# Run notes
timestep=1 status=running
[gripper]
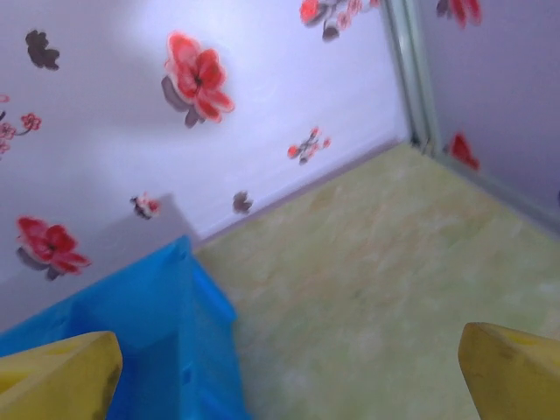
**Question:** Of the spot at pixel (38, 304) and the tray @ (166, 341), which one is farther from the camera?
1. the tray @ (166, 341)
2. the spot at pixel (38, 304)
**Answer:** 2. the spot at pixel (38, 304)

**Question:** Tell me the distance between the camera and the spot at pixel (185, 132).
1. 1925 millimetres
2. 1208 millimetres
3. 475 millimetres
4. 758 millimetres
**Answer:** 3. 475 millimetres

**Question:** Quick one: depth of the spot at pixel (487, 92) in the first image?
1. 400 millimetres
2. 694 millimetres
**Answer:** 1. 400 millimetres

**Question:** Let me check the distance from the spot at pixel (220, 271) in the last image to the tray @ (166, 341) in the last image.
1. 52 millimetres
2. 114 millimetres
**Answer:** 2. 114 millimetres

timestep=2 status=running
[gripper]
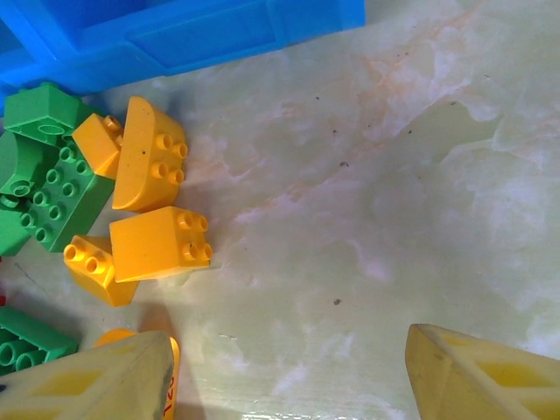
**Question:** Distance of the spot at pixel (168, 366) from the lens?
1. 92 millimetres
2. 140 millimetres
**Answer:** 1. 92 millimetres

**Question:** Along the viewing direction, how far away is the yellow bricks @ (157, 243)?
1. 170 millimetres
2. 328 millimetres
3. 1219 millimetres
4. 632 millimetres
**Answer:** 1. 170 millimetres

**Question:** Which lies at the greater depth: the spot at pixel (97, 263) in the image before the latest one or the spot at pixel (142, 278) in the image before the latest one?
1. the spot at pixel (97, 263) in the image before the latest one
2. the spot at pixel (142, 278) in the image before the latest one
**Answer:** 1. the spot at pixel (97, 263) in the image before the latest one

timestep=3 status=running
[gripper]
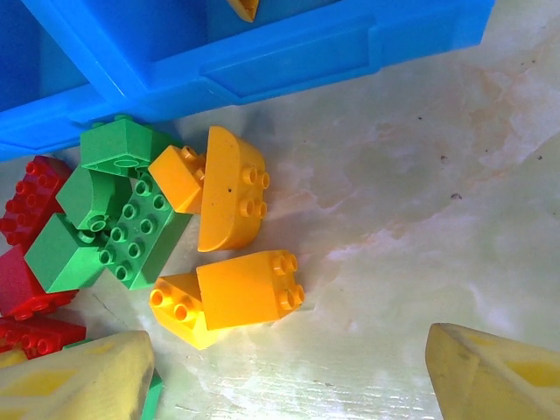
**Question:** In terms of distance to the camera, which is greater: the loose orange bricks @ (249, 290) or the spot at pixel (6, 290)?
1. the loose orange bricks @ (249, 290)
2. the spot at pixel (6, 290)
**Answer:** 2. the spot at pixel (6, 290)

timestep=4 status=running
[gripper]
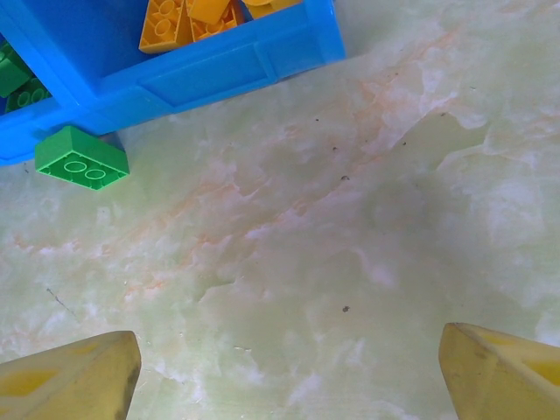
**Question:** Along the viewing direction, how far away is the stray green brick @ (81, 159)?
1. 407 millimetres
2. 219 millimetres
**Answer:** 2. 219 millimetres

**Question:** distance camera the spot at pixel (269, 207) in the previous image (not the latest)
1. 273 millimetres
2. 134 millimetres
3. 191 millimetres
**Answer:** 3. 191 millimetres

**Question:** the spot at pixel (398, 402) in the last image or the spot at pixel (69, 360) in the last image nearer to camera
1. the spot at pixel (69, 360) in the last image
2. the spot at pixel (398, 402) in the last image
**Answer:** 1. the spot at pixel (69, 360) in the last image

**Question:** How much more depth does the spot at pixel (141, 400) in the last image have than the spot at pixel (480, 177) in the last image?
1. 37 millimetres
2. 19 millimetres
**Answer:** 1. 37 millimetres

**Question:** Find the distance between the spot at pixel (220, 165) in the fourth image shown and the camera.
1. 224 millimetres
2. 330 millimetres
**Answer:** 1. 224 millimetres

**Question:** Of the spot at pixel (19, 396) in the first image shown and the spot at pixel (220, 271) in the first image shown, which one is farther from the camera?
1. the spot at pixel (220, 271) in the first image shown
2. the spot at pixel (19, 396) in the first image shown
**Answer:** 1. the spot at pixel (220, 271) in the first image shown

